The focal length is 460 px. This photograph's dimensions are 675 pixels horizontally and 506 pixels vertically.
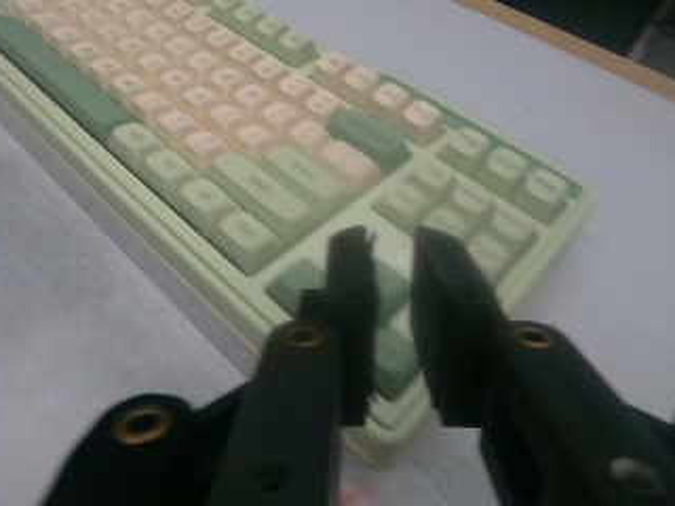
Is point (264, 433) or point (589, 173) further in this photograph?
point (589, 173)

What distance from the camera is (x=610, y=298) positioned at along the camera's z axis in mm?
202

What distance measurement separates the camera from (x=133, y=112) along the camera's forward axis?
205 millimetres

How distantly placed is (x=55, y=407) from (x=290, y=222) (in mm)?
96

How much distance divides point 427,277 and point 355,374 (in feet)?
0.082

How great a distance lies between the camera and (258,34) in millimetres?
246

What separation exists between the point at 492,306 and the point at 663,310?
0.573 feet

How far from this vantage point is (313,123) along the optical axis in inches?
8.07

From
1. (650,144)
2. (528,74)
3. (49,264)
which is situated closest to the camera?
(49,264)

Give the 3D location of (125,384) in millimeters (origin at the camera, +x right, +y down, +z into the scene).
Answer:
(-70, 44, 152)

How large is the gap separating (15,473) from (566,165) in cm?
28.7

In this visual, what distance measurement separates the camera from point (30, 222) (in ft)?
0.626

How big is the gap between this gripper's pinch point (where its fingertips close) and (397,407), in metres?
0.050

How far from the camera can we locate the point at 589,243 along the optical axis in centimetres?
22.4

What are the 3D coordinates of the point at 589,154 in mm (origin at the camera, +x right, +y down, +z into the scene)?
(155, -60, 275)

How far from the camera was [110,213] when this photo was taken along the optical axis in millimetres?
199

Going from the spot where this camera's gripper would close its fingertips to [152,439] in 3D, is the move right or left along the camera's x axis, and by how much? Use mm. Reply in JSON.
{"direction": "left", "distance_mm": 35}

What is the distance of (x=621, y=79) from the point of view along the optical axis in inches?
13.72

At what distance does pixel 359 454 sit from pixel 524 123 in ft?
0.772

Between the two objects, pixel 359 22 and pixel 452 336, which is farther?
pixel 359 22

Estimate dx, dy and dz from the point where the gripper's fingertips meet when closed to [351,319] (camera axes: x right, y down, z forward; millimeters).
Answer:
(-9, 8, -30)

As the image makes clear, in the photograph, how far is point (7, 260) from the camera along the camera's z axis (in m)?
0.178

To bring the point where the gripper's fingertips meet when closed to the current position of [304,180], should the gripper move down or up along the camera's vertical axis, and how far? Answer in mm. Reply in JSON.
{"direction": "up", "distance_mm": 33}

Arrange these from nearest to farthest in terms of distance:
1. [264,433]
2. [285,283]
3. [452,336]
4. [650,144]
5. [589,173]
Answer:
[264,433] < [452,336] < [285,283] < [589,173] < [650,144]

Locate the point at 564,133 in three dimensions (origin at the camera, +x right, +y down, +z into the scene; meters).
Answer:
(0.145, -0.076, 0.287)

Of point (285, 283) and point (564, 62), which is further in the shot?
point (564, 62)

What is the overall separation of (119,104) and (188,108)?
33mm
